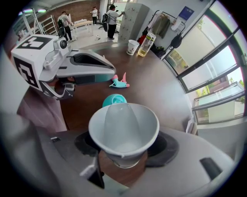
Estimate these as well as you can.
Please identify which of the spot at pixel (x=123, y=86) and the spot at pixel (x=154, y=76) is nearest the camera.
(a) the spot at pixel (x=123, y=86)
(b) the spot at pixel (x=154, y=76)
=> (a)
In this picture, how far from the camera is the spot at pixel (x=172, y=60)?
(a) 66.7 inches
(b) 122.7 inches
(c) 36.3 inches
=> (a)
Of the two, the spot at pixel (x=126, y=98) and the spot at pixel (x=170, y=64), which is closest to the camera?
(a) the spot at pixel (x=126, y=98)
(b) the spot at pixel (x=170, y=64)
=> (a)
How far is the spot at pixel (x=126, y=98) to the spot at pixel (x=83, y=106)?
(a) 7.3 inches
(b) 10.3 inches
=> (a)
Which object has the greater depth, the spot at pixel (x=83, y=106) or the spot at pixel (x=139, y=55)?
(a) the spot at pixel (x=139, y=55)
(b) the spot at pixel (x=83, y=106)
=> (a)
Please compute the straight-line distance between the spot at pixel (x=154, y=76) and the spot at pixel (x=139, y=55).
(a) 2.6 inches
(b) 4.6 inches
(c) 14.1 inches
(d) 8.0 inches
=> (d)
